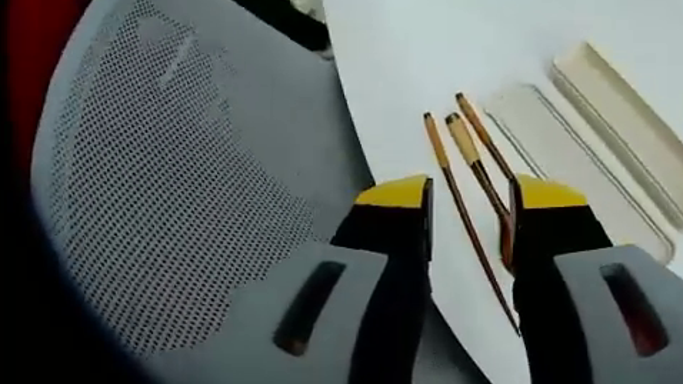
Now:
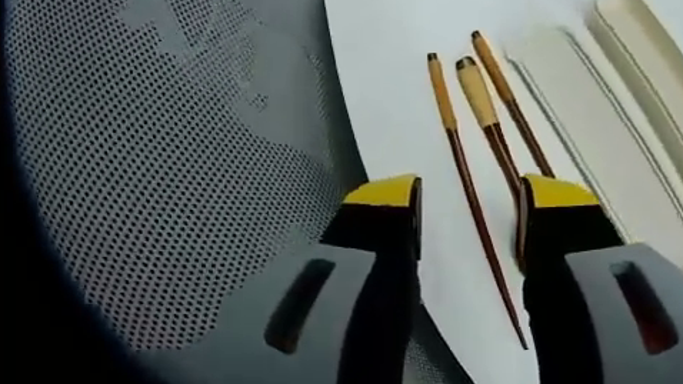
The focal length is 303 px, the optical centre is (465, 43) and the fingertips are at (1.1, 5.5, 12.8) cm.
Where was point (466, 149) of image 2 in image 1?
[458, 181]
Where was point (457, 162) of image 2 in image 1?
[452, 191]
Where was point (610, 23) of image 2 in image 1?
[566, 75]
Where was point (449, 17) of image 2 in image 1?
[438, 83]
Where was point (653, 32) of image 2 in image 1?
[607, 74]
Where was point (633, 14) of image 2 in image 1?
[590, 62]
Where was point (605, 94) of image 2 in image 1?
[567, 131]
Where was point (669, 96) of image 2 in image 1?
[623, 126]
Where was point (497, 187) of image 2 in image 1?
[484, 208]
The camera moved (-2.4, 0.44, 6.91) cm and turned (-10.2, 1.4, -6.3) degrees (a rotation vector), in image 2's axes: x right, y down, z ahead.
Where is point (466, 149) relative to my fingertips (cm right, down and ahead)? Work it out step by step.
Same point in image 1: (458, 181)
Lens distortion: too large to triangulate
Depth by eye ≈ 19.4 cm
Right of the camera ≈ 0.1 cm
Down from the camera ≈ 7.1 cm
From the fingertips = (right, down, depth) - fingertips = (0.1, 7.1, 19.4) - (1.1, 5.5, 12.8) = (-1.0, 1.6, 6.6) cm
If I closed now, would that point be between the fingertips? no
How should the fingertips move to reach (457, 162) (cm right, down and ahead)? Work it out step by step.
Same point in image 1: (452, 191)
Lens distortion: too large to triangulate
Depth by eye ≈ 18.8 cm
Right of the camera ≈ -0.5 cm
Down from the camera ≈ 7.8 cm
From the fingertips = (right, down, depth) - fingertips = (-0.5, 7.8, 18.8) - (1.1, 5.5, 12.8) = (-1.6, 2.3, 6.0) cm
If I closed now, would that point be between the fingertips? no
